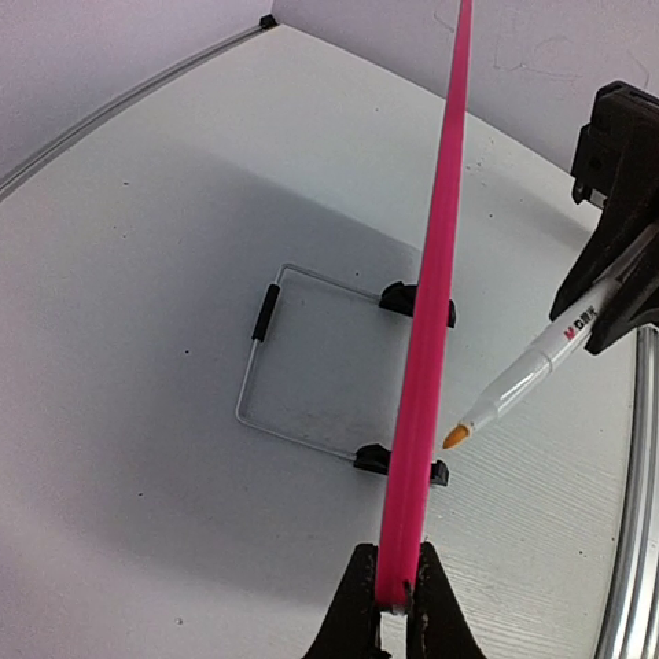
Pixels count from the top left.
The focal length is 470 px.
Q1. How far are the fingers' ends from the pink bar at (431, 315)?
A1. Estimated at 5.4 centimetres.

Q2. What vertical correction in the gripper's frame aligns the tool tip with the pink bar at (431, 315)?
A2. Shift 5.1 centimetres up.

